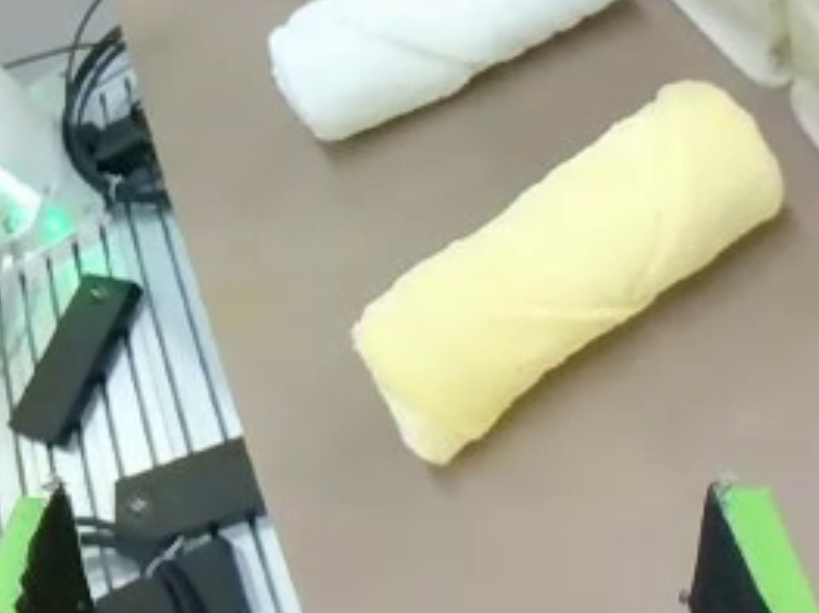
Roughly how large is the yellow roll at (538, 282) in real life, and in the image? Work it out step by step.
Physical size ≈ 21.7 cm
Opposite edges: (387, 397), (752, 121)
Size in the image = sqrt((752 - 387)^2 + (397 - 121)^2) = 458 px
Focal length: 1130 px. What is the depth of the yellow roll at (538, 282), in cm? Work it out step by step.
Depth = focal length * physical size / size in the image = 1130 * 21.7 / 458 = 53.5 cm
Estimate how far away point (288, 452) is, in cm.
60.1
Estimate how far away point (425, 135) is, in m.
0.692
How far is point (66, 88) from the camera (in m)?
1.073
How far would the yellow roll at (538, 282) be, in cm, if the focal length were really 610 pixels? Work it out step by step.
Depth = focal length * physical size / size in the image = 610 * 21.7 / 458 = 28.9 cm
